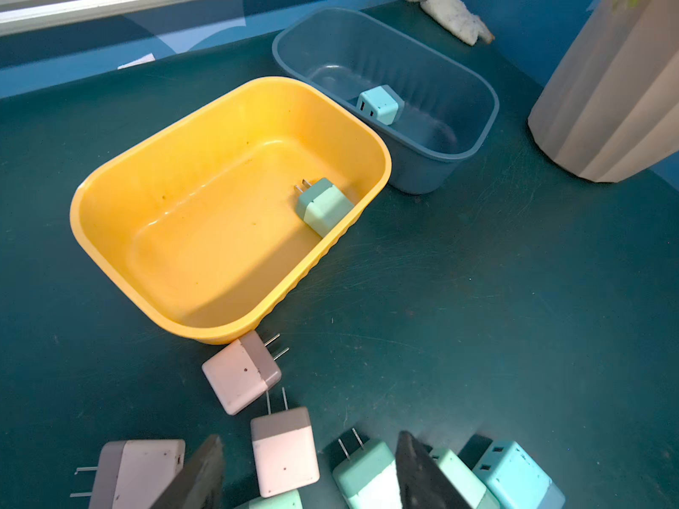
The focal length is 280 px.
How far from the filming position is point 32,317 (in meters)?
0.190

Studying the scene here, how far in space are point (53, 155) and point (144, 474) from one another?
28.6cm

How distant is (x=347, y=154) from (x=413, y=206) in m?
0.091

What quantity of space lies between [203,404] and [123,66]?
395 mm

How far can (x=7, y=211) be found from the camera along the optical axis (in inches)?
8.65

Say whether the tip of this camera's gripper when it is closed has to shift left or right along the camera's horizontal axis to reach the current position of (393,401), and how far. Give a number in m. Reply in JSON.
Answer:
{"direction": "right", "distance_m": 0.052}

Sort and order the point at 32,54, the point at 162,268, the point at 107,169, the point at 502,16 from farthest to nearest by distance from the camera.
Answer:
the point at 502,16
the point at 32,54
the point at 162,268
the point at 107,169

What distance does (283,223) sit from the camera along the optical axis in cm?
27.3

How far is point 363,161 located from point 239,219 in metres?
0.130

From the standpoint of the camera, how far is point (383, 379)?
0.235 m

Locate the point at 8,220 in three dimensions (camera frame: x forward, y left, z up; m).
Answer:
(0.217, 0.284, 0.028)

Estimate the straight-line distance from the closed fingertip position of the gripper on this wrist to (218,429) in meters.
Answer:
0.140

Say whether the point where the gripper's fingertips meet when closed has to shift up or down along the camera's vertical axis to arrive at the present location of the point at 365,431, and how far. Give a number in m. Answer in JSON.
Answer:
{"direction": "down", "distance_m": 0.072}

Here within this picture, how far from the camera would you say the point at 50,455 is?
160mm

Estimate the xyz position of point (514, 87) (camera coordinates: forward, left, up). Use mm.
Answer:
(478, -263, 237)

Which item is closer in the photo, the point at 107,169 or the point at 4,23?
the point at 107,169

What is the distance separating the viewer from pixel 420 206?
32.8 centimetres

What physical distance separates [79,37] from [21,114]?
0.340 ft

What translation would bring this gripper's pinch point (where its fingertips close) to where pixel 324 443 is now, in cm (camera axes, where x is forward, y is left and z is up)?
(11.3, 0.1, -7.6)

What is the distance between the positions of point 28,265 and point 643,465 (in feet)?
1.748

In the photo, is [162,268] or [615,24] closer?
[162,268]

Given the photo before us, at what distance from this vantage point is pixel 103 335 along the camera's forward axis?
0.646 feet

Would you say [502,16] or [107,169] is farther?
[502,16]

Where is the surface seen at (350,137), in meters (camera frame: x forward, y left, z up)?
(0.285, -0.009, 0.105)

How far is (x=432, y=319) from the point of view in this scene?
270 millimetres

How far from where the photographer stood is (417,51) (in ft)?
1.221

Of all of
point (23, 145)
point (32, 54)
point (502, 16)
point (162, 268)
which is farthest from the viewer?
point (502, 16)
